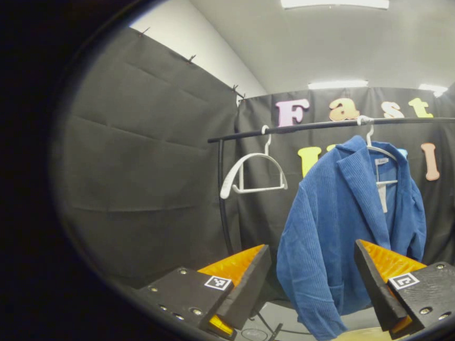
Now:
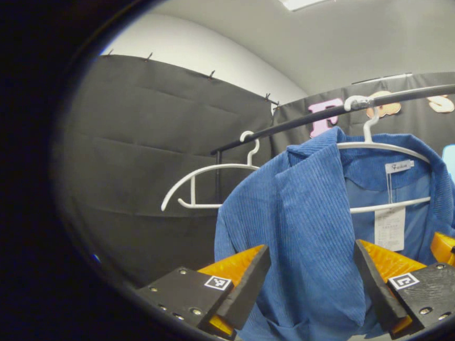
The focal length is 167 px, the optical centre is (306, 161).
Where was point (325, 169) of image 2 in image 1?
[365, 159]
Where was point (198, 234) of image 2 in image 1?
[174, 228]
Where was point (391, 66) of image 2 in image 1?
[351, 73]
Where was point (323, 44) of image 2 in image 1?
[295, 44]
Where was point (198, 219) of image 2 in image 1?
[173, 211]
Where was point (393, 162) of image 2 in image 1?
[379, 158]
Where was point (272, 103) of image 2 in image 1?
[238, 95]
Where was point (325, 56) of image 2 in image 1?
[292, 55]
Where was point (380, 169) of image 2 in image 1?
[372, 162]
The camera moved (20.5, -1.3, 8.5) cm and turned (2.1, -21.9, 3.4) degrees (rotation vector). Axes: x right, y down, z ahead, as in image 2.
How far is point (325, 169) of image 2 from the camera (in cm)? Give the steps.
Same point in image 1: (365, 159)
Lens distortion: small
With the camera's turn undone = (365, 159) rotated by (-2.1, 21.9, -3.4) degrees = (453, 159)
Disparity in x = 453 - 325 = 128 px
Pixels from centre = 453 - 306 = 147 px
Depth = (focal length * move right - pixels from centre * move ahead) / disparity = (167 * 20.5 - 147 * 8.5) / 128 = (3423.5 - 1249.5) / 128 = 2174 / 128 = 17.0 cm
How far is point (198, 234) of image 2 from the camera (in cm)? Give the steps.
Same point in image 1: (174, 228)
Lens distortion: too large to triangulate
Depth ≈ 71.0 cm
